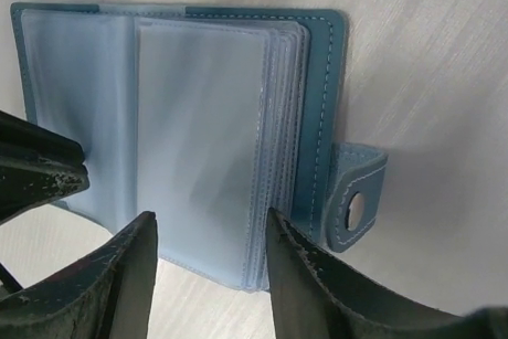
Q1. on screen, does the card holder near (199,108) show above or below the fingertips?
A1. above

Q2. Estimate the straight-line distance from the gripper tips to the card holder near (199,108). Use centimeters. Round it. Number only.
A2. 4

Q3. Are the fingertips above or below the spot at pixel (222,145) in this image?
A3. below

